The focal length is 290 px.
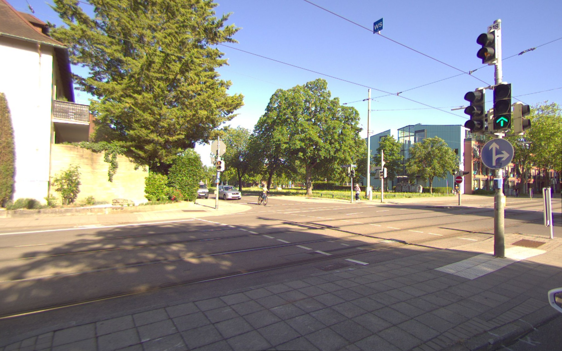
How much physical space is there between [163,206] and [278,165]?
24.8 m

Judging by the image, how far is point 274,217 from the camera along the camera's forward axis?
1236cm

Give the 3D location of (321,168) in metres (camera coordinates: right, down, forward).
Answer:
(4.41, -1.06, 33.31)

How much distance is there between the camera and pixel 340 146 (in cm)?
2915

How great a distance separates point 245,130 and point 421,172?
97.2 feet

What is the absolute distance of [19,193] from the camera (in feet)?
42.7

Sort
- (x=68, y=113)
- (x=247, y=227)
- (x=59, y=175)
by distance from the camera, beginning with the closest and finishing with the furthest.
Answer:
(x=247, y=227)
(x=59, y=175)
(x=68, y=113)

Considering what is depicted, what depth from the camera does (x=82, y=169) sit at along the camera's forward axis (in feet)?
49.5

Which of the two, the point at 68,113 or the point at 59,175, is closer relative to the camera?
the point at 59,175

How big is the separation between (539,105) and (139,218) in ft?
237

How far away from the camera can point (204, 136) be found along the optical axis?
2033 cm

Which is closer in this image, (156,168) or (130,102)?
(130,102)

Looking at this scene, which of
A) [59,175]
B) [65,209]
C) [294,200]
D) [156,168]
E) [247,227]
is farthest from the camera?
[294,200]

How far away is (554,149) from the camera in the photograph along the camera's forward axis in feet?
187

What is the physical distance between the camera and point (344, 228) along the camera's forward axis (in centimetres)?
916

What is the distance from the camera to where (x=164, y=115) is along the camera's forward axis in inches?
588

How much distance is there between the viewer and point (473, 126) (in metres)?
5.82

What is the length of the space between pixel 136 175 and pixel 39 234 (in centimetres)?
929

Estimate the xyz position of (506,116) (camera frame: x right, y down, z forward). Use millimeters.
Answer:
(42249, -11041, 54405)

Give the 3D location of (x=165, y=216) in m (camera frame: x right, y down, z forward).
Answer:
(-5.30, 1.70, 13.03)

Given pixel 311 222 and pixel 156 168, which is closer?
pixel 311 222

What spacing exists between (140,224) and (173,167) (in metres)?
8.09

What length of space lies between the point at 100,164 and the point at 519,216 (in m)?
21.2
